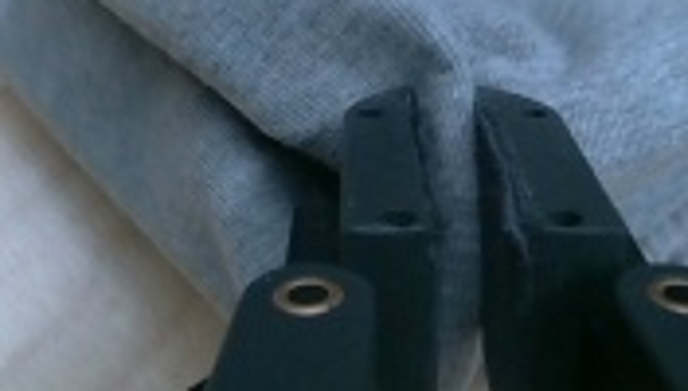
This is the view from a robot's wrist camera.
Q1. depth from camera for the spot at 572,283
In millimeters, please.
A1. 79 mm

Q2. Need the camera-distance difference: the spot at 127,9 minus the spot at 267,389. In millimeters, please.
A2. 42 mm

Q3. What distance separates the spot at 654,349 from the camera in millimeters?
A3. 65 mm

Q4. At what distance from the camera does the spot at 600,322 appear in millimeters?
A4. 76 mm

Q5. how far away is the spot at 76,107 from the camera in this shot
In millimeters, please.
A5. 136 mm

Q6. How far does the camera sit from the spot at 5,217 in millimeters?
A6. 160 mm

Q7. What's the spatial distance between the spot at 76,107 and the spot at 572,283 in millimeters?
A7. 89 mm

